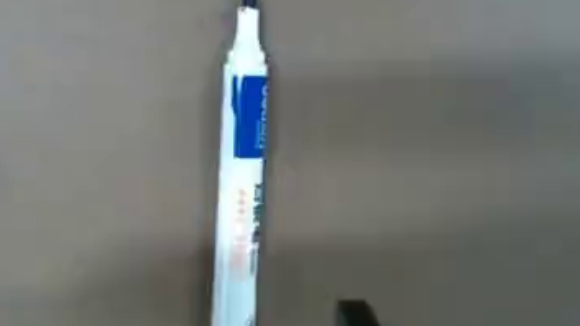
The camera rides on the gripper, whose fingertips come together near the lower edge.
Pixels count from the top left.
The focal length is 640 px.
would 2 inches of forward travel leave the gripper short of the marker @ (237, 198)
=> Yes.
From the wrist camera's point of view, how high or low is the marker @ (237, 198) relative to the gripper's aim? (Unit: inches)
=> 0.4 inches up.
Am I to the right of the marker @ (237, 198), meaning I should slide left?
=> No.
